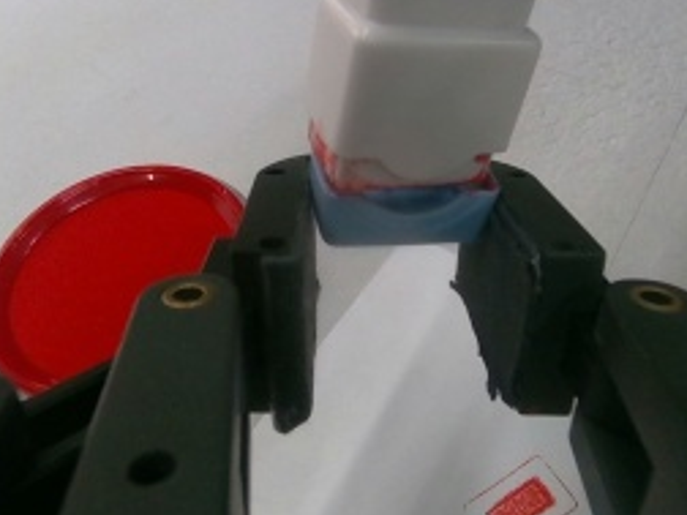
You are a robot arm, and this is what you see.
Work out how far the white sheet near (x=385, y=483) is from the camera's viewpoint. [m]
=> Roughly 0.135 metres from the viewpoint.
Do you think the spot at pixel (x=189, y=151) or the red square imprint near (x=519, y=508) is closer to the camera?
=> The closer one is the red square imprint near (x=519, y=508).
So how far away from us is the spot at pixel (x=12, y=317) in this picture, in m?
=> Its depth is about 0.157 metres.
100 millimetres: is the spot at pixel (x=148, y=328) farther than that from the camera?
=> no
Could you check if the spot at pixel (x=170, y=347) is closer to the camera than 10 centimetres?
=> yes
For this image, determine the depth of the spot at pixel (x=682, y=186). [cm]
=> Depth: 17.7 centimetres.
